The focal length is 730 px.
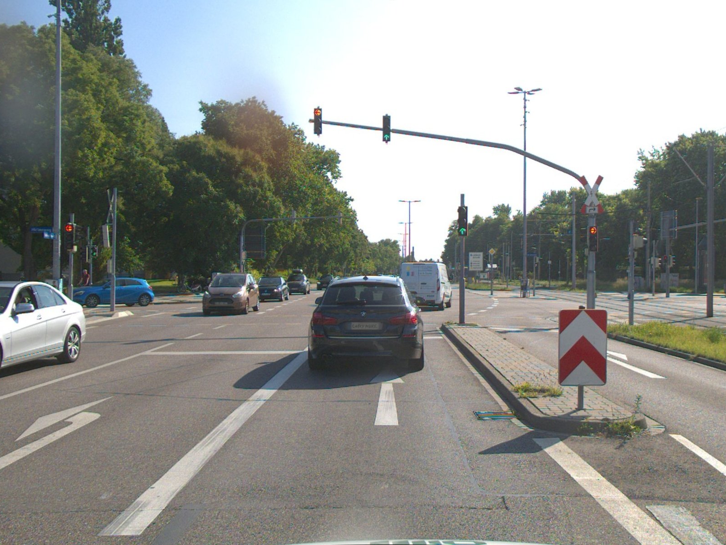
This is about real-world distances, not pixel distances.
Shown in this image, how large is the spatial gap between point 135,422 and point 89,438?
845 mm

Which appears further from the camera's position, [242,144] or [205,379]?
[242,144]

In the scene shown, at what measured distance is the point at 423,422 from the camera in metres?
7.63

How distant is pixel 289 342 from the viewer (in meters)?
16.6

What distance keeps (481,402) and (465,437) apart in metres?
1.76

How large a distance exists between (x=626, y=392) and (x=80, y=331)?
377 inches

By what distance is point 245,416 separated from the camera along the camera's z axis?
26.0 ft

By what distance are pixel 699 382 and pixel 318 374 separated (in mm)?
5633

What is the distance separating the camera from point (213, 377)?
11.1 metres

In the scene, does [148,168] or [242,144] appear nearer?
[148,168]

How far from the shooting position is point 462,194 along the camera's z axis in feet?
68.4

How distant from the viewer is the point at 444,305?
103ft

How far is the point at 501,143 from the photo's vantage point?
966 inches

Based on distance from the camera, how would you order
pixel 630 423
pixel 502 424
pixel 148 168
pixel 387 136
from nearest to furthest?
pixel 630 423
pixel 502 424
pixel 387 136
pixel 148 168

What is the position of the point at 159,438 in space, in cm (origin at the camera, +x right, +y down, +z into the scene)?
(-192, 149, 698)

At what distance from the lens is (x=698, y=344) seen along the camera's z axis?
15475 millimetres

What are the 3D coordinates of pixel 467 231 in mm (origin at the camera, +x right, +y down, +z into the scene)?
(2937, -1104, 20487)

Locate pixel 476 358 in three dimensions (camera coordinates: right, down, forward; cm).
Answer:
(198, 143, 1270)

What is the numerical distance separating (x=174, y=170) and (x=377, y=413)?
48103 millimetres

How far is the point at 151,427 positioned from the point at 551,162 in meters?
19.6

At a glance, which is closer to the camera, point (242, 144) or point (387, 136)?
point (387, 136)

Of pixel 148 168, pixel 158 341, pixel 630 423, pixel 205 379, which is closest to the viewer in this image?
pixel 630 423

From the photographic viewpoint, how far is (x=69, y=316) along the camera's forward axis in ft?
44.5
